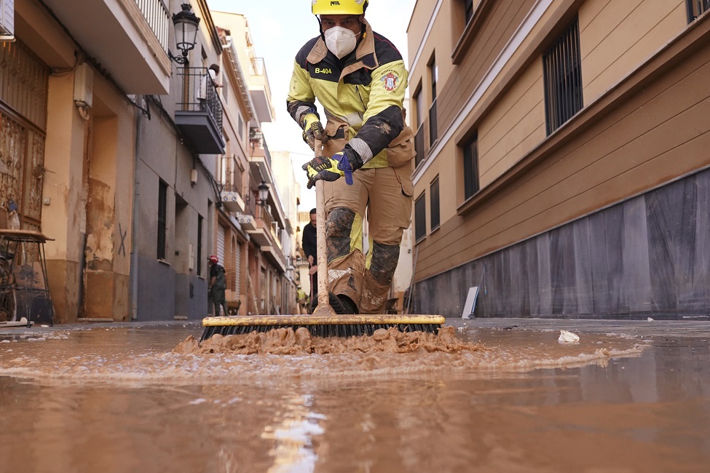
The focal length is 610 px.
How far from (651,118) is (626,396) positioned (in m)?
4.60

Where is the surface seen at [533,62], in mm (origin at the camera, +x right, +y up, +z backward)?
(2245, 2189, -7834)

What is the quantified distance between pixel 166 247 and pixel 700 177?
8.79 m

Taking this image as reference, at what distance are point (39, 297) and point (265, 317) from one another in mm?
4801

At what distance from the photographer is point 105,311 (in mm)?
7479

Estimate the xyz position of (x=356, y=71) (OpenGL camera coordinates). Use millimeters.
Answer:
(6, 870, -3243)

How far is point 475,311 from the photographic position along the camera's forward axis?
992cm

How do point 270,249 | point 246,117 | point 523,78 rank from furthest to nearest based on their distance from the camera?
point 270,249, point 246,117, point 523,78

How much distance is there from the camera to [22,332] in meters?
3.70

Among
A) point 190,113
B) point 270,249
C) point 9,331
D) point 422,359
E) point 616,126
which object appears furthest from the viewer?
point 270,249

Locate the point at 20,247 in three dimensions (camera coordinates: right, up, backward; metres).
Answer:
(-3.39, -0.11, -6.08)

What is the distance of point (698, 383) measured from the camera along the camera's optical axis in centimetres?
106

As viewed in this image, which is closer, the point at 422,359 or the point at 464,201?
the point at 422,359

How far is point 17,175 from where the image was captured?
20.5ft

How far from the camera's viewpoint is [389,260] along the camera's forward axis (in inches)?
140

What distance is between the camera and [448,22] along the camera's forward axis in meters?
12.6

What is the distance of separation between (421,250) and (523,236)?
301 inches

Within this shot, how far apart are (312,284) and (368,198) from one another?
2.37 meters

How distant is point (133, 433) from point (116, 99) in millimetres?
8493

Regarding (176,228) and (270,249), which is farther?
(270,249)

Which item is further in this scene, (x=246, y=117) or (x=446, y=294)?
(x=246, y=117)

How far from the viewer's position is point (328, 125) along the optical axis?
11.3ft

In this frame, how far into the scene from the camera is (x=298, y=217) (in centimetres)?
5311
